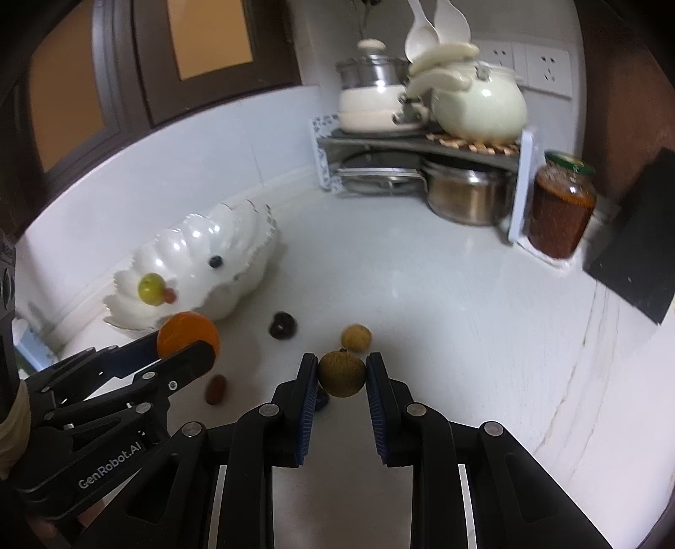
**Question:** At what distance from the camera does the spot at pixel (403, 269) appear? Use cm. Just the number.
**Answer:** 31.5

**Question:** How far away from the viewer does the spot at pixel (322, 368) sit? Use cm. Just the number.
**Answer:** 11.3

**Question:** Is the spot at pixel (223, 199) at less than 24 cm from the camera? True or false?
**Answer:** false

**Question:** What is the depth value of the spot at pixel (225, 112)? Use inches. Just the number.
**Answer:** 14.5

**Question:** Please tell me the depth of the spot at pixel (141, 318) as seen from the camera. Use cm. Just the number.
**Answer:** 29.5

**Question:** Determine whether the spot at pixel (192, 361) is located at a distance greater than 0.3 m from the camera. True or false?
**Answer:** false

